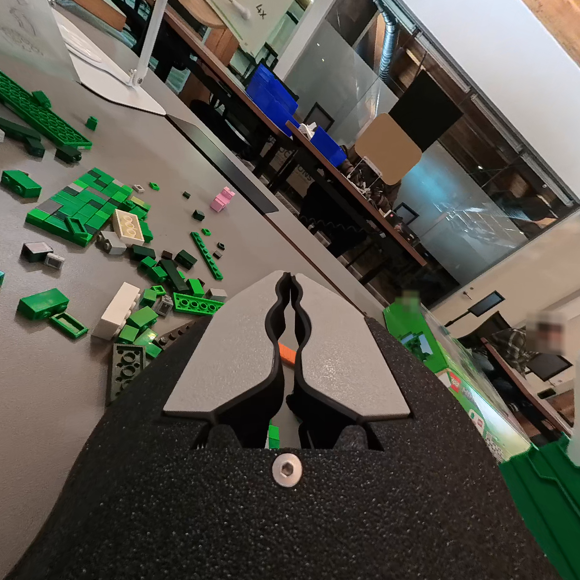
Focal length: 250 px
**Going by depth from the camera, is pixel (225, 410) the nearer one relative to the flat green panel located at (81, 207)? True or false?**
True.

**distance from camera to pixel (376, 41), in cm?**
I'd estimate 314cm.

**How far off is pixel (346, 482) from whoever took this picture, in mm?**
That's 47mm.

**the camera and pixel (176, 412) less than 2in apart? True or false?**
False.

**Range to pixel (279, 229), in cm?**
Close to 49cm.

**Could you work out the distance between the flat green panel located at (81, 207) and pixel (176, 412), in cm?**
Best guess: 20cm.

